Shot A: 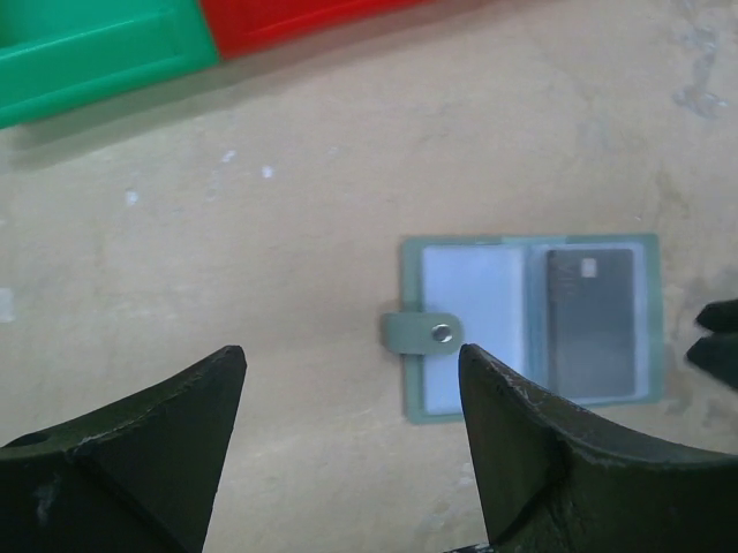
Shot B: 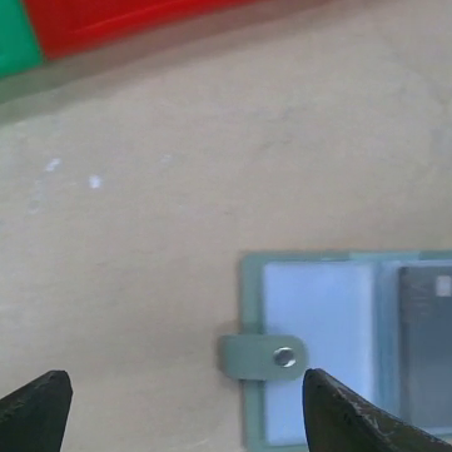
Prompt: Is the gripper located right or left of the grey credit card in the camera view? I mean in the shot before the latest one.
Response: Left.

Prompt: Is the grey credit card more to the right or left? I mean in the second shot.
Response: Right.

